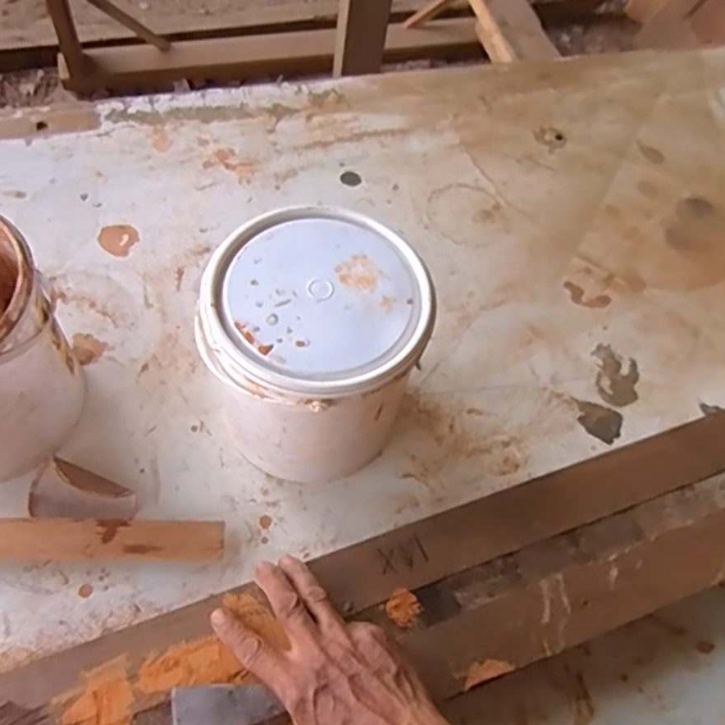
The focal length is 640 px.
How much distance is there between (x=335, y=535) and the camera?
599 mm

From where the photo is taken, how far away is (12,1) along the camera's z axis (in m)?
2.163

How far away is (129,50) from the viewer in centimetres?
202.0

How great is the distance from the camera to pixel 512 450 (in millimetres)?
667

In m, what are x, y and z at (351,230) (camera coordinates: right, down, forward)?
(-0.010, -0.111, 0.532)

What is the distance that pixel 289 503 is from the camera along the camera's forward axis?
60.9 centimetres

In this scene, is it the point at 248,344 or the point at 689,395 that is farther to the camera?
the point at 689,395

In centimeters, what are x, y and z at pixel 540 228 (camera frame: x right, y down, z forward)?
(21.9, -16.9, 81.4)

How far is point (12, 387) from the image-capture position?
49.4 cm

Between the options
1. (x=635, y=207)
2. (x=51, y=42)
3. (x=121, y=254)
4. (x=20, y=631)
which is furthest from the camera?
(x=51, y=42)

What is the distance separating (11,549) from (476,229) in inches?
23.99

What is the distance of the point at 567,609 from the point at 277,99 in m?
0.717

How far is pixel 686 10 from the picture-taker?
219.9 cm

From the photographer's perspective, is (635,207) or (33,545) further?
(635,207)

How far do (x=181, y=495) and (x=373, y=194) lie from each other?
0.443m

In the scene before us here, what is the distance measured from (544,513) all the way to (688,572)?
123 mm

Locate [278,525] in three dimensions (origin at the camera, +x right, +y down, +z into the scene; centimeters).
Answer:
(-7.9, 14.9, 59.8)

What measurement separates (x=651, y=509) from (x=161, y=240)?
58.1 cm

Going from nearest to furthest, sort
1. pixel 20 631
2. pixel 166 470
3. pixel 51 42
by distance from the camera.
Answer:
pixel 20 631, pixel 166 470, pixel 51 42

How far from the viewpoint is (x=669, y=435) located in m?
0.642

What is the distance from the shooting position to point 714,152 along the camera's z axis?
0.927m

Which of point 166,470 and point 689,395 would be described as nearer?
point 166,470

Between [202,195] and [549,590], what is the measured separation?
22.68 inches
